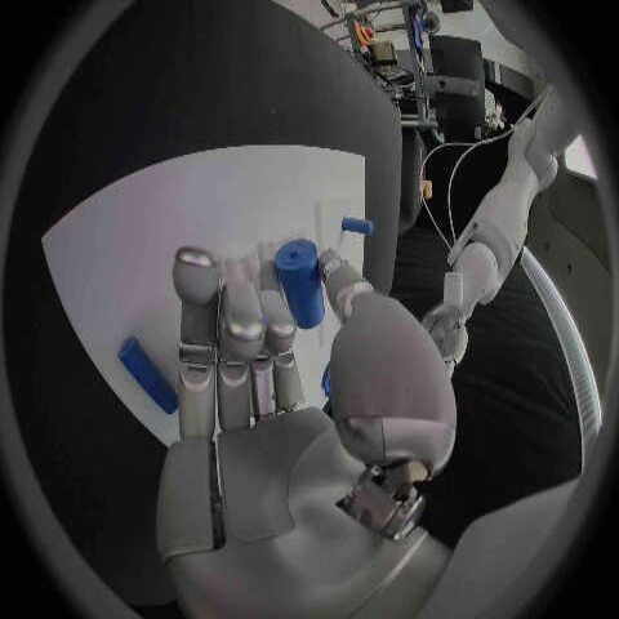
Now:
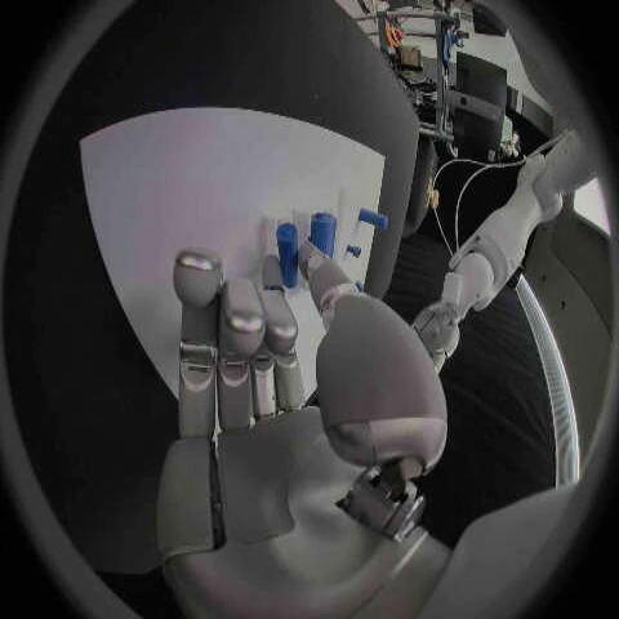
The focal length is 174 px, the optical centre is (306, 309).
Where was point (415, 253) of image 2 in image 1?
[415, 248]
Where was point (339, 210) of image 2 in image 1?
[319, 227]
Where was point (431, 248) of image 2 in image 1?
[430, 240]
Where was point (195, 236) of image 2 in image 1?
[158, 294]
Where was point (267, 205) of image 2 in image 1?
[231, 243]
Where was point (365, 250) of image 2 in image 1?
[357, 261]
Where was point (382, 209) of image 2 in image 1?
[368, 213]
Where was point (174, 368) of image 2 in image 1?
[160, 421]
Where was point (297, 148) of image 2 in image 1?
[257, 174]
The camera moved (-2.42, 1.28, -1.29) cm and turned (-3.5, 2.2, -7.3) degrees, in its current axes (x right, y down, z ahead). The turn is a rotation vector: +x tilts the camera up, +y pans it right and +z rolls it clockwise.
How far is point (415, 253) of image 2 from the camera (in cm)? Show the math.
Match in image 1: (415, 248)
Lens distortion: too large to triangulate
Estimated depth: about 180.2 cm
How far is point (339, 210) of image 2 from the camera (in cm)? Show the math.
Match in image 1: (319, 227)
Lens distortion: too large to triangulate
Estimated depth: about 20.4 cm
